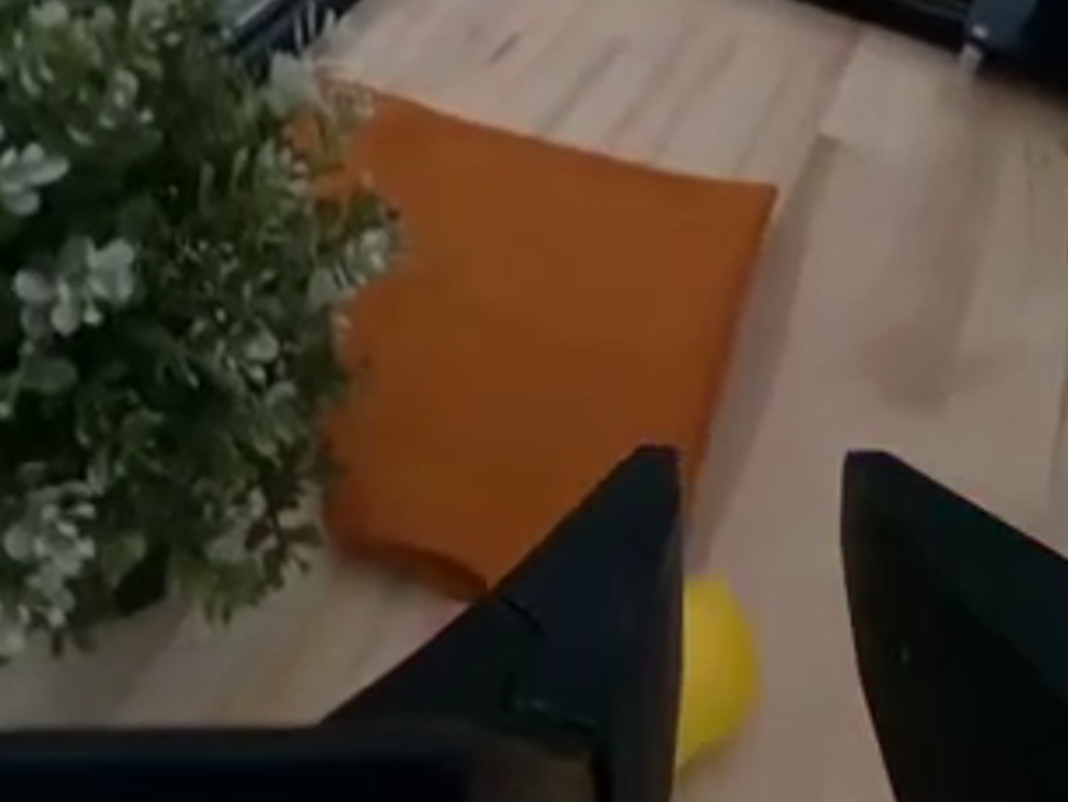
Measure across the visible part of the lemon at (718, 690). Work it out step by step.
True size ~ 5.1 cm
Edge pixels: (715, 753), (724, 578)
Size in the image = sqrt((724 - 715)**2 + (753 - 578)**2) = 175 px
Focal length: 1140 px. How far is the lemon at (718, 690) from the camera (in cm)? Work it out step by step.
Depth = focal length * true size / size in the image = 1140 * 5.1 / 175 = 33.2 cm
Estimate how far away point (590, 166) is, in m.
0.521
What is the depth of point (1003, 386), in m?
0.471
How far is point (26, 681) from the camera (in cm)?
33.3
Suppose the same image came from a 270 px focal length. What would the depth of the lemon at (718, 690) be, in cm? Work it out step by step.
Depth = focal length * true size / size in the image = 270 * 5.1 / 175 = 7.9 cm
